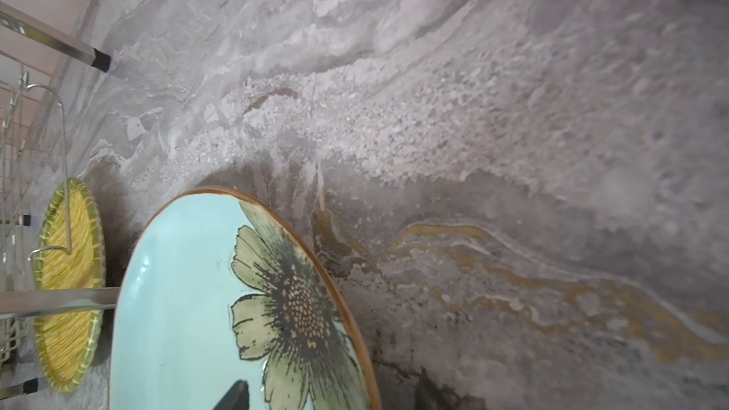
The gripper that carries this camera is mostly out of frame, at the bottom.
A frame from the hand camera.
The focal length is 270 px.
- fingertips—the celadon plate at <179, 338> distance? Tell me briefly.
- That's about 12.0 cm.
- Of the yellow plate at <73, 338> and the rack at <43, 302>, which is nearer to your fingertips? Tell me briefly.
- Closer one's the rack.
